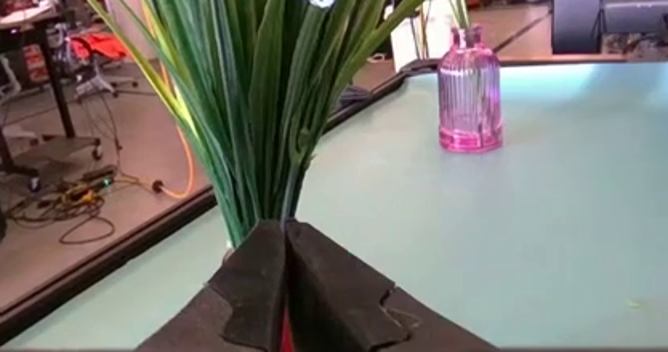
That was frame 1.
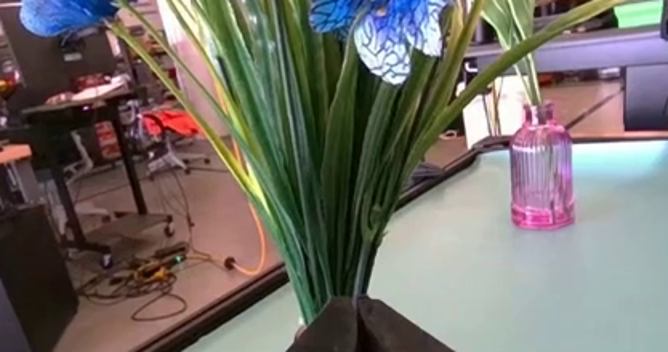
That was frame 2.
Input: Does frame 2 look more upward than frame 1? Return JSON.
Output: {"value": "yes"}
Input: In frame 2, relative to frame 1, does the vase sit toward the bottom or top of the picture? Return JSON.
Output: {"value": "bottom"}
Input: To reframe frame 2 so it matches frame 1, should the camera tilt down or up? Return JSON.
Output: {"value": "down"}
